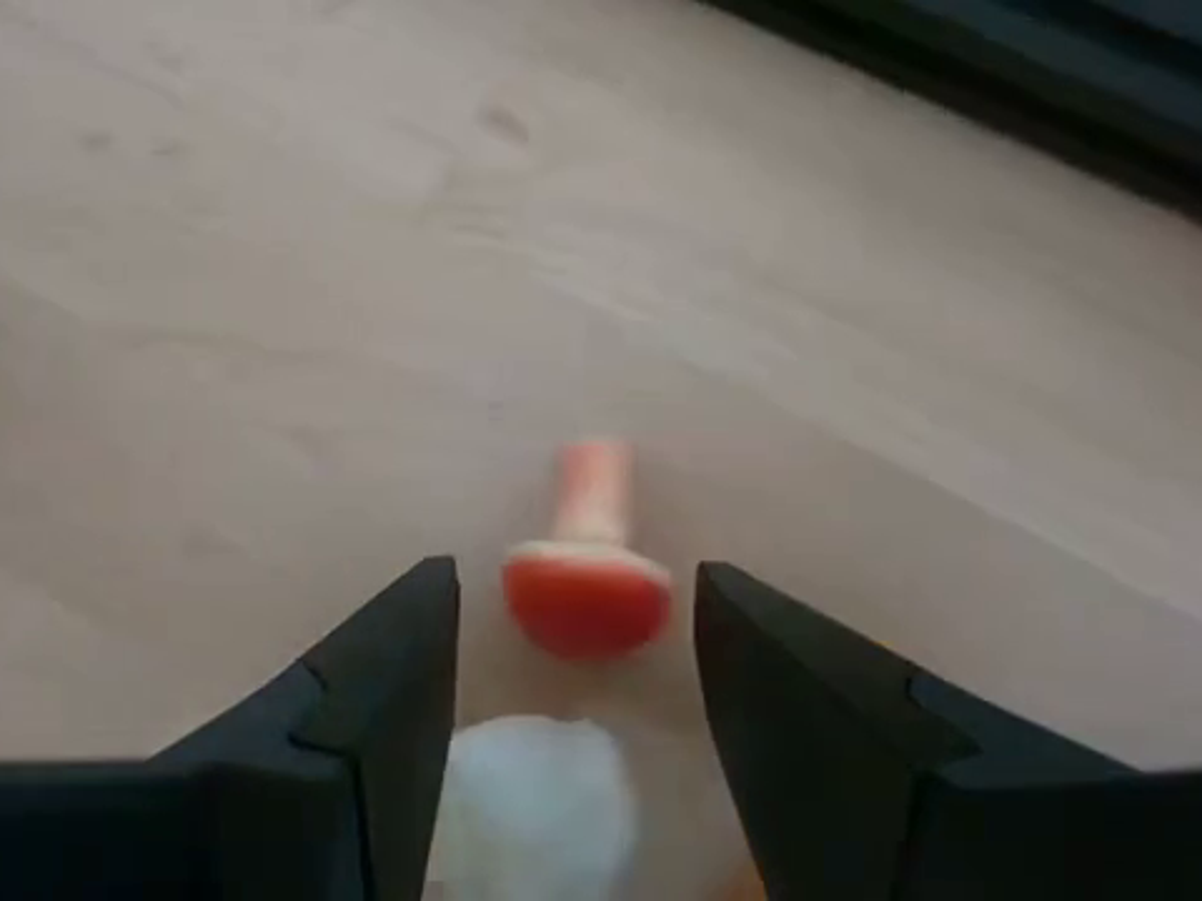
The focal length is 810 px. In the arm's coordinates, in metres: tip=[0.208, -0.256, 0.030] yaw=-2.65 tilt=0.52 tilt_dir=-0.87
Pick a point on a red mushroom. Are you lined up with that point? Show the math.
Red mushroom: at (589, 589)
Where the gripper would land: (591, 588)
Gap right in the picture ≈ 0.000 m
Gap up in the picture ≈ 0.000 m
Picture right, in the arm's axes = (cos(yaw), sin(yaw)) = (cos(-2.65), sin(-2.65)) = (-0.882, -0.472)
Picture up, in the arm's axes = (-sin(yaw), cos(yaw)) = (0.472, -0.882)
Move = gap right × picture right + gap up × picture up = 0.000 × (-0.882, -0.472) + 0.000 × (0.472, -0.882) = (0.000, 0.000) m
Target = tip + move = (0.208, -0.256) + (0.000, 0.000) = (0.208, -0.256) m
Length of the move = √(0.000² + 0.000²) = 0.000 m
Lined up (within 0.02 m)? 0.000 < 0.02, so yes
